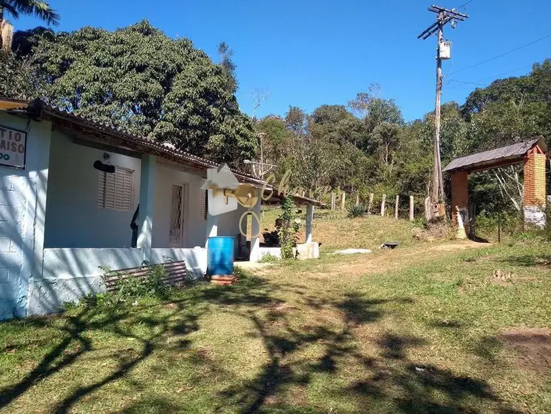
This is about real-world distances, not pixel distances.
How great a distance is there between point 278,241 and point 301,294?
6.77 metres

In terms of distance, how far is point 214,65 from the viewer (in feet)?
66.6

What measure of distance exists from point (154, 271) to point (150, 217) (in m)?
1.01

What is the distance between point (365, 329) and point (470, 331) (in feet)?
3.89

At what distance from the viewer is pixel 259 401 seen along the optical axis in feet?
11.1

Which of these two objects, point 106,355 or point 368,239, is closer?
point 106,355

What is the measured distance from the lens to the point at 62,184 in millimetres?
8017

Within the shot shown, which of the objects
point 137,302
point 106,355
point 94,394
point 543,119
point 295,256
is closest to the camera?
point 94,394

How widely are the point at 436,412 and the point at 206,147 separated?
57.8ft

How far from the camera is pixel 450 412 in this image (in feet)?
10.5

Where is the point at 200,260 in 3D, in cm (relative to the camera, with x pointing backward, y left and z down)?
(-927, 161, 114)

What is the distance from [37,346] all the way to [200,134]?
51.1 ft

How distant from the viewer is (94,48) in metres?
18.8

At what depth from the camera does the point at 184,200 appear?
37.8 feet

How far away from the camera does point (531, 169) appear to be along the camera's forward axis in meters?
12.7

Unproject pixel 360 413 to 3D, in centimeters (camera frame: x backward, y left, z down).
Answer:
(-316, -62, 151)

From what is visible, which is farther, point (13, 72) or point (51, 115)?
point (13, 72)

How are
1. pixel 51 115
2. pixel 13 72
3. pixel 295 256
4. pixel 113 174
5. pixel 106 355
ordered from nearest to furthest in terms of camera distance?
pixel 106 355, pixel 51 115, pixel 113 174, pixel 295 256, pixel 13 72

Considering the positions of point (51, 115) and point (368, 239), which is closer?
point (51, 115)

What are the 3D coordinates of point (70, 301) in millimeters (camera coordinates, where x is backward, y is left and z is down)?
(-6010, 2872, 1326)

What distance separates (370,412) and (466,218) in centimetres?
1367

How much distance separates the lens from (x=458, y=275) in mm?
8112

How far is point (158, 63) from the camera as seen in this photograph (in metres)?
18.5
